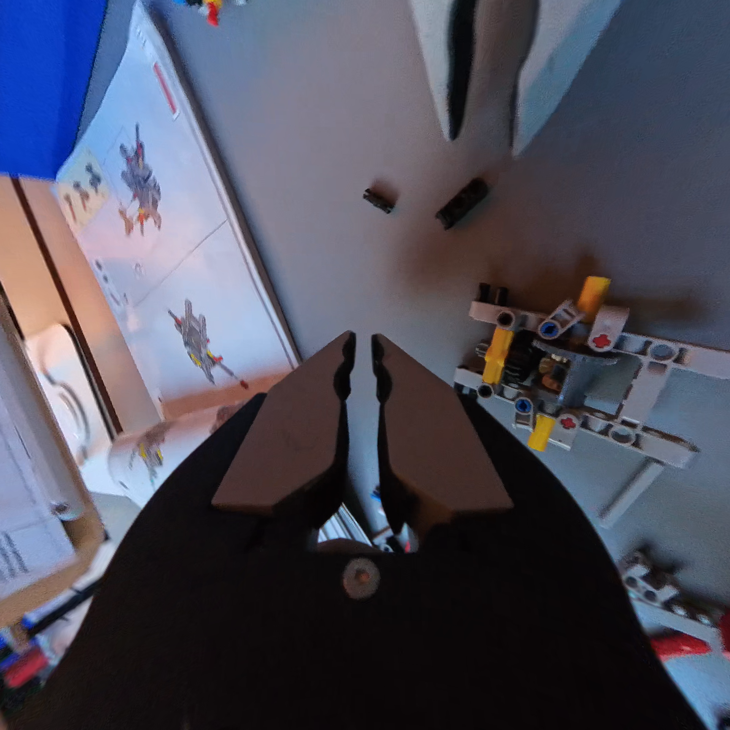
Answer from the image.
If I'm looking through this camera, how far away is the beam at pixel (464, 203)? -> 13.3 cm
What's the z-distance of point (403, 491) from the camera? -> 6.9 cm
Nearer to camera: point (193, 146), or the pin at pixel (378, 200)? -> The pin at pixel (378, 200)
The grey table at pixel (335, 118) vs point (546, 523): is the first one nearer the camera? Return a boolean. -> False
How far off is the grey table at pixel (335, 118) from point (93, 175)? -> 23.4 cm
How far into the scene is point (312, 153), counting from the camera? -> 16.5 cm
